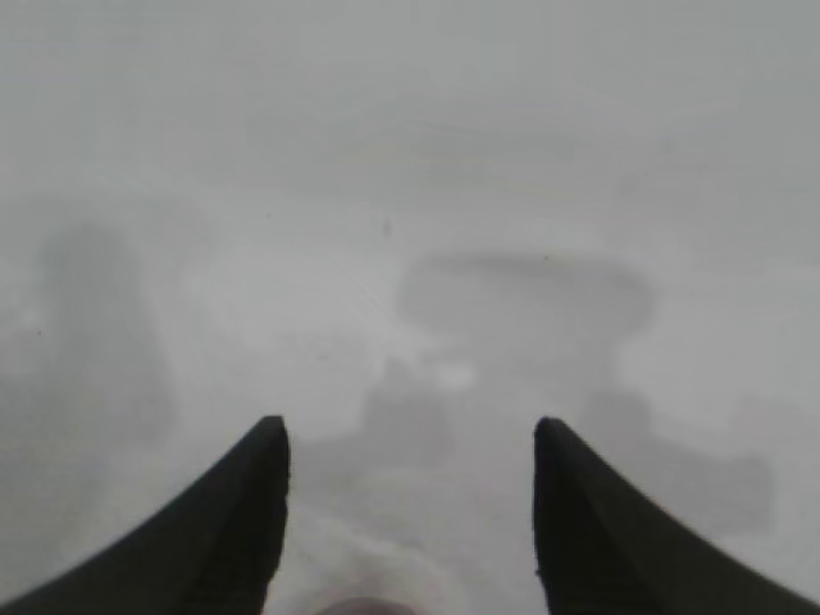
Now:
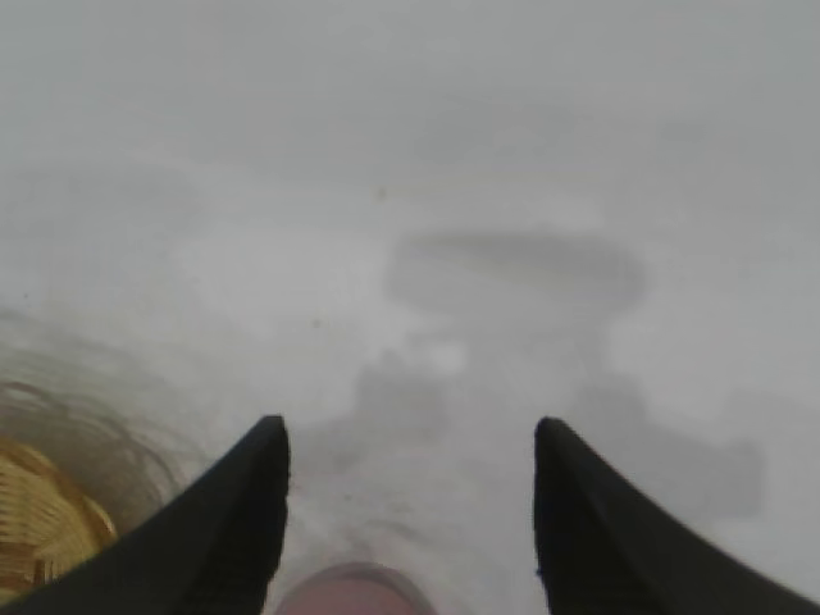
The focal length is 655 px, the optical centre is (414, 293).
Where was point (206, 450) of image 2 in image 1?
hidden
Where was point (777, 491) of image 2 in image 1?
[787, 503]
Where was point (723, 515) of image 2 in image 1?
[734, 529]
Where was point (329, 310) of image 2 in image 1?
[331, 331]
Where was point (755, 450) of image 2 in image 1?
[764, 462]
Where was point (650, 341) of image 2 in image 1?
[653, 354]
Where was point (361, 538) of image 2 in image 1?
[368, 562]
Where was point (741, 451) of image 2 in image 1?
[749, 463]
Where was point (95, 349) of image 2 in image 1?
[97, 376]
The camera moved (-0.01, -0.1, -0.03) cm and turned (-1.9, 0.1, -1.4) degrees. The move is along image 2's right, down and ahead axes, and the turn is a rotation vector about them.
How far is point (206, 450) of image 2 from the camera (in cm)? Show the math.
Same point in image 1: hidden, so can't triangulate
Depth ≈ 23.1 cm
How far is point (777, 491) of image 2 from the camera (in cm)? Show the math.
Same point in image 1: (787, 503)
Lens distortion: small
Without the rotation = (787, 503) rotated by (1.9, -0.1, 1.4) degrees = (777, 488)
Shift in y = 488 - 491 = -3 px, too small to triangulate
Depth ≈ 20.0 cm
